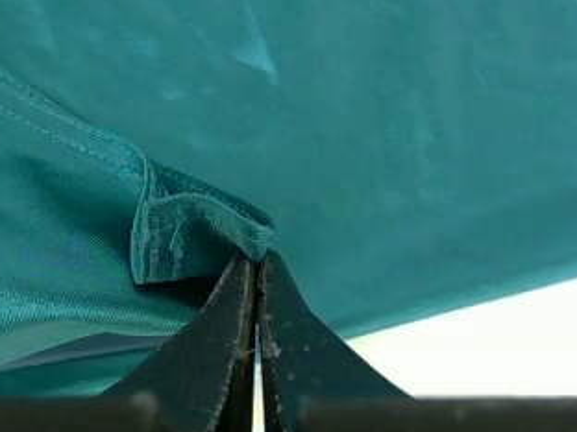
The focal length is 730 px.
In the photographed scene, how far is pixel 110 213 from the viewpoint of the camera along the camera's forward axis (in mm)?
194

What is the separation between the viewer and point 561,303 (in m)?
0.270

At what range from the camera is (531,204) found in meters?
0.259

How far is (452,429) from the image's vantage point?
3.5cm

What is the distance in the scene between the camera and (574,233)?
0.266 metres

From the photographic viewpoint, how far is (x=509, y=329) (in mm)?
261

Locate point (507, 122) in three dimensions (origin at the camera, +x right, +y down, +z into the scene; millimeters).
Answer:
(77, -33, 256)

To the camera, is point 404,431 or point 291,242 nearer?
point 404,431

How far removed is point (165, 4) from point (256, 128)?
4.5cm

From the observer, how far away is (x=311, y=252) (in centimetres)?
22.1

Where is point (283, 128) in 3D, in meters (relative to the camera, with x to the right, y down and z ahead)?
(-0.002, -0.027, 0.221)

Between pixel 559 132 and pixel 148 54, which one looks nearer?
pixel 148 54

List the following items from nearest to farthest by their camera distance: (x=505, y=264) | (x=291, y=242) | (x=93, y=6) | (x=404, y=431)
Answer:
1. (x=404, y=431)
2. (x=93, y=6)
3. (x=291, y=242)
4. (x=505, y=264)

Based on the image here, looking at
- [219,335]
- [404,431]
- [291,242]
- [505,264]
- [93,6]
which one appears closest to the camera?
[404,431]

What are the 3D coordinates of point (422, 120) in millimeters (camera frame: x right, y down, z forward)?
(45, -32, 242)

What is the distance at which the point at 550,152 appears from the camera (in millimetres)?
264

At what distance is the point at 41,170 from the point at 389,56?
0.386ft

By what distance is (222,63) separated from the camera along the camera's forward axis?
21.4cm

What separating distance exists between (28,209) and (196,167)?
0.161ft

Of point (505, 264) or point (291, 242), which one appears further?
point (505, 264)

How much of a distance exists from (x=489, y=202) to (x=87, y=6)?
147mm

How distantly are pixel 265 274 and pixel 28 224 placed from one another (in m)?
0.084

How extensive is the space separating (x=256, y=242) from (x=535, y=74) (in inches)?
6.06
